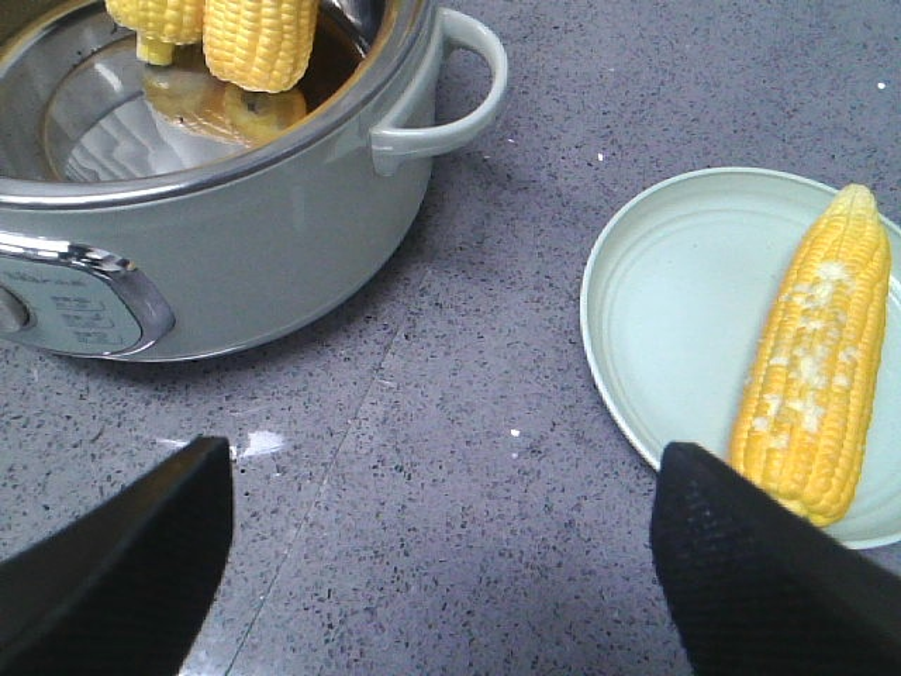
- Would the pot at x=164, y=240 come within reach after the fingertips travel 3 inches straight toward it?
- No.
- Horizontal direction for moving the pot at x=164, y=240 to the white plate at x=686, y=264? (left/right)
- Right.
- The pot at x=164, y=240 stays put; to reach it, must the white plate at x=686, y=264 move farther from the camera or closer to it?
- Closer.
